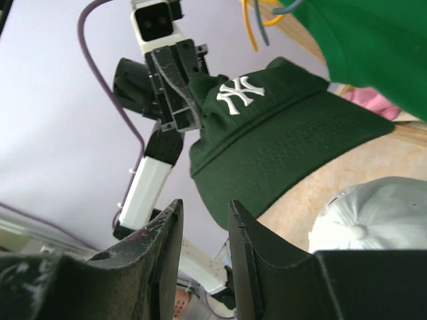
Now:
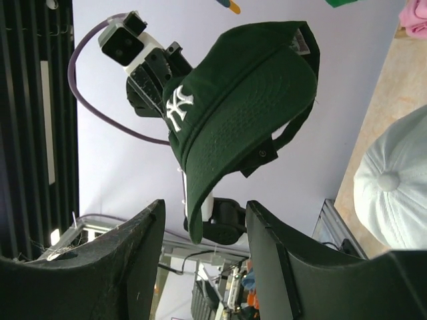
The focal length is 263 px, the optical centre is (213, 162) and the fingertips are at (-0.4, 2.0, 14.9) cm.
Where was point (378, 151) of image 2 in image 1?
[349, 206]
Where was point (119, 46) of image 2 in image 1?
[150, 19]
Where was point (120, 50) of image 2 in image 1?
[150, 23]
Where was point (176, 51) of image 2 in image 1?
[203, 53]
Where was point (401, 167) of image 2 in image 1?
[369, 223]
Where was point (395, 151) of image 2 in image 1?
[363, 210]
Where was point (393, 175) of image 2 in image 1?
[362, 227]
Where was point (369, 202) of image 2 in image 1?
[337, 244]
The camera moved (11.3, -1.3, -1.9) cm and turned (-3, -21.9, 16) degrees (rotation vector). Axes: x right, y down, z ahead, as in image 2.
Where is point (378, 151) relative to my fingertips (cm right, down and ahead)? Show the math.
In image 1: (349, 206)
Lens distortion: small
Without the rotation = (349, 206) rotated by (3, 21.9, -16) degrees = (524, 135)
Shift in x = 524 - 378 = 146 px
Pixels from centre = 524 - 213 = 311 px
Depth = (focal length · move right - pixels from centre · move ahead) / shift = (263 · 11.3 - 311 · (-1.9)) / 146 = (2971.9 - (-590.9)) / 146 = 3562.8 / 146 = 24.4 cm
Right of the camera ≈ 15.6 cm
Down from the camera ≈ -1.0 cm
Offset = (right, down, depth) - fingertips = (15.6, -1.0, 24.4) - (-0.4, 2.0, 14.9) = (16.0, -3.0, 9.5) cm
Between the fingers? no
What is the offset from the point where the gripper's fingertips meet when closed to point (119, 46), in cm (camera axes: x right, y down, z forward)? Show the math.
In image 1: (150, 19)
Lens distortion: small
Without the rotation = (150, 19) rotated by (3, 21.9, -16) degrees = (212, 17)
Shift in x = 212 - 119 = 93 px
Pixels from centre = 212 - 213 = -1 px
Depth = (focal length · move right - pixels from centre · move ahead) / shift = (263 · 11.3 - (-1) · (-1.9)) / 93 = (2971.9 - 1.9) / 93 = 2970 / 93 = 31.9 cm
Right of the camera ≈ -11.6 cm
Down from the camera ≈ -14.3 cm
Offset = (right, down, depth) - fingertips = (-11.6, -14.3, 31.9) - (-0.4, 2.0, 14.9) = (-11.2, -16.3, 17.0) cm
Between the fingers? no
